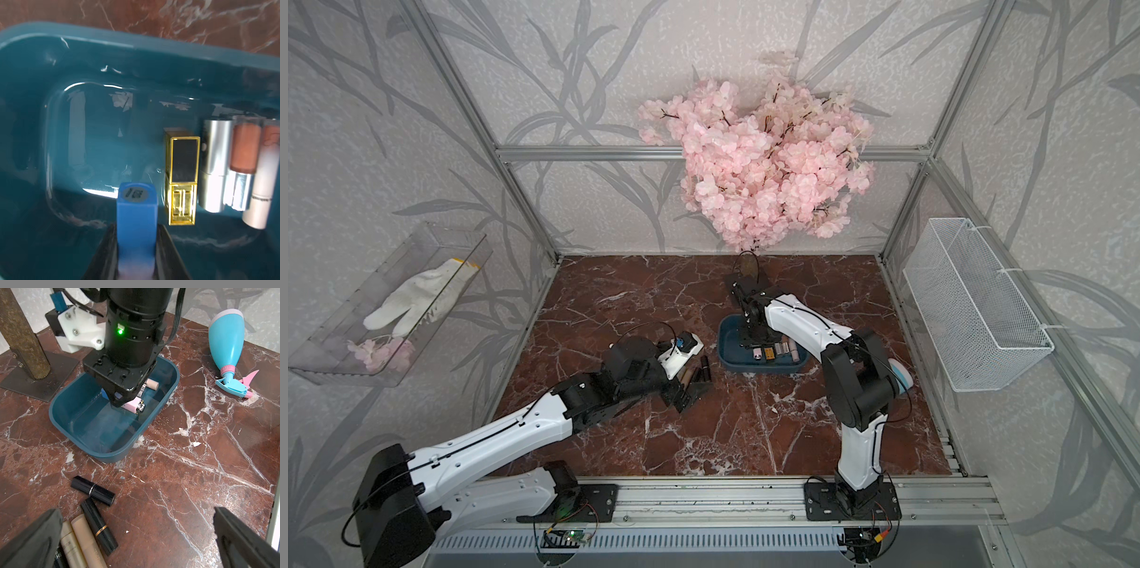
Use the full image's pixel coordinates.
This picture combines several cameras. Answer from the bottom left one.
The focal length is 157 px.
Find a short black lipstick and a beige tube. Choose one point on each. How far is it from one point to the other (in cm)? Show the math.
Short black lipstick: at (92, 490), depth ~ 25.4 cm
Beige tube: at (86, 543), depth ~ 22.1 cm
Offset across the image ~ 5.7 cm
Depth offset = 25.4 - 22.1 = 3.3 cm
Straight-line distance = sqrt(offset across the image**2 + depth offset**2) = sqrt(5.7**2 + 3.3**2) = 6.6 cm
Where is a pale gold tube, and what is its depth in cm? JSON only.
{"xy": [71, 544], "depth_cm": 21.9}
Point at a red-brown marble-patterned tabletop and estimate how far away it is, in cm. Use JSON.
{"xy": [179, 482], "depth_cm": 27.9}
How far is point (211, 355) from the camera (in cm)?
42.7
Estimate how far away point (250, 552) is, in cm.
6.4
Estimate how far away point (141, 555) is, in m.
0.23
